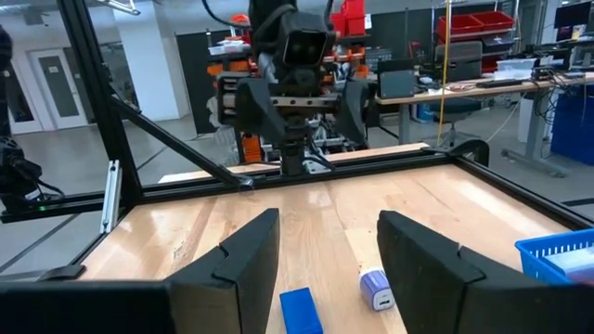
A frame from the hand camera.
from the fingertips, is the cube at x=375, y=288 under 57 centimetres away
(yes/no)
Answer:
yes
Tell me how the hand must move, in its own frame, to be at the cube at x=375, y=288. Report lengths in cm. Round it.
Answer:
7 centimetres right, 17 centimetres down, 16 centimetres forward
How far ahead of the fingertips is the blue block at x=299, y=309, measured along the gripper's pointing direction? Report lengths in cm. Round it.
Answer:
15 centimetres
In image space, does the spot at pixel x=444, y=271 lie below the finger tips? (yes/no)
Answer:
yes
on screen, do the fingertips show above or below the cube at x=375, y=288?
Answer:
above
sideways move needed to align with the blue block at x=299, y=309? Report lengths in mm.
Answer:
10 millimetres left
